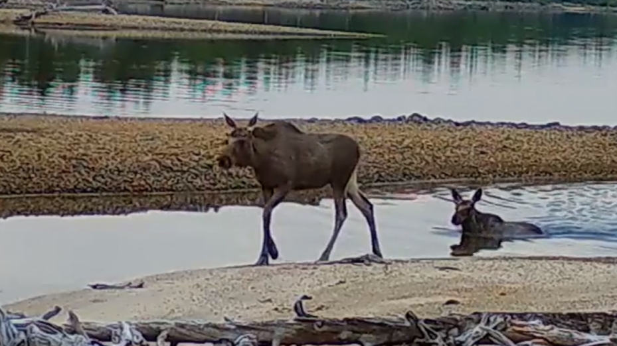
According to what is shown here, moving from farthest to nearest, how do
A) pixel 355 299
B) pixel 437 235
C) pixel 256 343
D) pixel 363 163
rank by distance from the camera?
pixel 363 163 → pixel 437 235 → pixel 355 299 → pixel 256 343

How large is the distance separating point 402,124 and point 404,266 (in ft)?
55.4

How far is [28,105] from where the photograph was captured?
3505cm

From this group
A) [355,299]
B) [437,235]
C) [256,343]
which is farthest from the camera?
[437,235]

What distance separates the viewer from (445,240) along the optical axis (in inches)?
798

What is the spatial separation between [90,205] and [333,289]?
866 cm

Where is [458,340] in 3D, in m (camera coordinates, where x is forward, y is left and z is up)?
(10.05, -0.94, -1.05)

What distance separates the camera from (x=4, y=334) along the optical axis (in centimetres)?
971

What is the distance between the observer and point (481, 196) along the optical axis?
74.1ft

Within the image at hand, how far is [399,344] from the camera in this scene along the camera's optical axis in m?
10.8

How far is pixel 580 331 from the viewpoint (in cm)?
1073

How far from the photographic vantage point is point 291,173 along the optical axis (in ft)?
56.1

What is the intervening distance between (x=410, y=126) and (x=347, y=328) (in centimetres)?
2186

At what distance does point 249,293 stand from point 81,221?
6.98 m

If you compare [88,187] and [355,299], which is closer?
[355,299]

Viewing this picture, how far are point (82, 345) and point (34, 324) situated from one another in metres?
0.47

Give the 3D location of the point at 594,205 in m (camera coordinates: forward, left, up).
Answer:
(24.49, -4.38, -0.49)

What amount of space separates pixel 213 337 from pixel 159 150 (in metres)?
15.7

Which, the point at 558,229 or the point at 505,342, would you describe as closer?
the point at 505,342

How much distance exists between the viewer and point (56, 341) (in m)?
9.58

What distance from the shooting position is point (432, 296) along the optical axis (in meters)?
14.2

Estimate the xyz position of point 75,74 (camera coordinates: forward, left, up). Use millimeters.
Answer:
(45310, 6580, 2784)

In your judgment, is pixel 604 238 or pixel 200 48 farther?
pixel 200 48
